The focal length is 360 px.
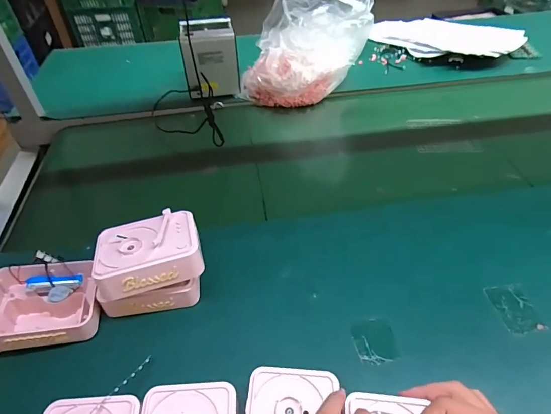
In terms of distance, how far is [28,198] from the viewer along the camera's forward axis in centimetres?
72.7

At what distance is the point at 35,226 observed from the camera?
0.714 m

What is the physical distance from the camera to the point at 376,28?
121.9 centimetres

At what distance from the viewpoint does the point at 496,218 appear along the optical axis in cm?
65.2

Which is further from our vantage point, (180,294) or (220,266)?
(220,266)

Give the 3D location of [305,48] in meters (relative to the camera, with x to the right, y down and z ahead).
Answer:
(0.068, -0.362, 0.830)

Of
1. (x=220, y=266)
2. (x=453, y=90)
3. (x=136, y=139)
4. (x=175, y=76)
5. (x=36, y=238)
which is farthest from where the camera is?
(x=175, y=76)

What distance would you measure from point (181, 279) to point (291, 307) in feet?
0.532

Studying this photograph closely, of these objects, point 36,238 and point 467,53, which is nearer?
point 36,238

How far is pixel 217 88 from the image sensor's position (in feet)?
2.912

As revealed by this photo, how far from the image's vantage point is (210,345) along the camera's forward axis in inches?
20.39

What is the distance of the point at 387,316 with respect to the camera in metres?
0.492

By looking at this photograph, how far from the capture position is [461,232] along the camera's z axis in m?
0.624

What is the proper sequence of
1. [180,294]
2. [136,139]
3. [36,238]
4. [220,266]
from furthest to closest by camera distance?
1. [136,139]
2. [36,238]
3. [220,266]
4. [180,294]

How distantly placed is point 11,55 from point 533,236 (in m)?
1.068

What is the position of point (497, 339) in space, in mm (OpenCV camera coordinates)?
(285, 170, 467)

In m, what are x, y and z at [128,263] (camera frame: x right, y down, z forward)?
(-0.175, 0.068, 0.434)

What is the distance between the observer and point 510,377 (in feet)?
1.433

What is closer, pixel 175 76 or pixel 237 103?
pixel 237 103

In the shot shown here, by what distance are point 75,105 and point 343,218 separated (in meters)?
0.749

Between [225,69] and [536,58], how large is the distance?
874 millimetres

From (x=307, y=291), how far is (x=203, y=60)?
598 mm

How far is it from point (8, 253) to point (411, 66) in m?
1.027
